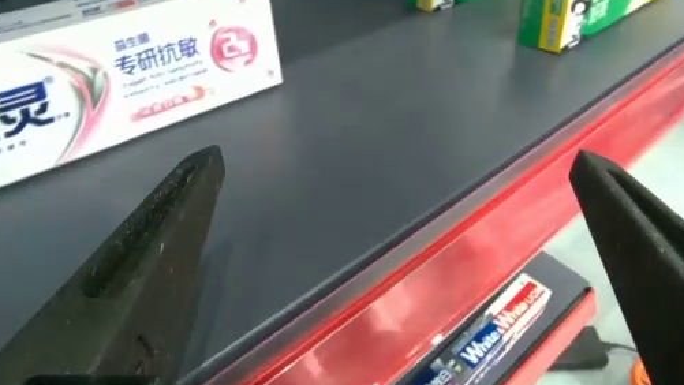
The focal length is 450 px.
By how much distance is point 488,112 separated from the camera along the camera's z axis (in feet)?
0.76

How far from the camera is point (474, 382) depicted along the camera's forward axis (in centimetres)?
49.3

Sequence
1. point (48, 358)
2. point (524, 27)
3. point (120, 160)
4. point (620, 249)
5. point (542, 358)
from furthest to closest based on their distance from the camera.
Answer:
point (542, 358) → point (524, 27) → point (120, 160) → point (620, 249) → point (48, 358)

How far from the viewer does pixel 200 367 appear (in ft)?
0.47

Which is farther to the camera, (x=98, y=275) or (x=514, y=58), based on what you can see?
(x=514, y=58)

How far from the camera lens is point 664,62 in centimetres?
27.0

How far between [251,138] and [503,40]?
0.628ft

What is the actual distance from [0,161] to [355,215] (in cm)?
17.1

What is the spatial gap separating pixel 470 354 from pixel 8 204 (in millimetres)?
459

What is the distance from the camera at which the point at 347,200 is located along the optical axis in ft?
0.61

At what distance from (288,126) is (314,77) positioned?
0.05 m

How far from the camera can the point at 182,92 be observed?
25.5 centimetres

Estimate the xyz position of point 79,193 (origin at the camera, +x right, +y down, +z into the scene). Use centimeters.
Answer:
(-12.0, 0.0, 20.8)

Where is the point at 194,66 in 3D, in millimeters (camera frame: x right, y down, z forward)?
(-83, -71, 253)

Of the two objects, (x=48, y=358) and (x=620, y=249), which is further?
(x=620, y=249)

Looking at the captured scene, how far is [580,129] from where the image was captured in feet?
0.75

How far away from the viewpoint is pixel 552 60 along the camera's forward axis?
27.5 cm

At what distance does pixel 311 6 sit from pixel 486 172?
23.5 centimetres

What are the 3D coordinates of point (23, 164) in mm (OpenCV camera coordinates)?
(-154, -14, 220)

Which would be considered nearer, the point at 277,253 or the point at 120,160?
the point at 277,253

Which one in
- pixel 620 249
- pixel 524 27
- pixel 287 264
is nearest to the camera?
pixel 620 249

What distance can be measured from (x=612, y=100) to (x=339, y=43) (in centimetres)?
17.3

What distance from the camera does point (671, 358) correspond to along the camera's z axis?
8.2 cm
